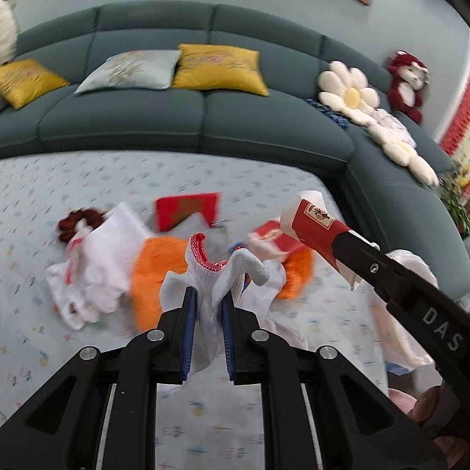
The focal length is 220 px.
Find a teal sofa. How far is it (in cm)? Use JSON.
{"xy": [192, 119], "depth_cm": 74.3}
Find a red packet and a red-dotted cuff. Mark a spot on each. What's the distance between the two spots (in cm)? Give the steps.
Red packet: at (189, 212), depth ≈ 32.0 cm
Red-dotted cuff: at (212, 269), depth ≈ 11.6 cm
Offset in the image plane ≈ 5.9 cm
Depth offset = 32.0 − 11.6 = 20.4 cm
Straight-line distance = √(offset in the image plane² + depth offset²) = √(5.9² + 20.4²) = 21.2 cm
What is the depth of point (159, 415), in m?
0.180
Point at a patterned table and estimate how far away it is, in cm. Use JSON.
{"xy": [26, 282], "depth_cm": 23.8}
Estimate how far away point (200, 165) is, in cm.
43.3
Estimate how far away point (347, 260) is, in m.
0.107
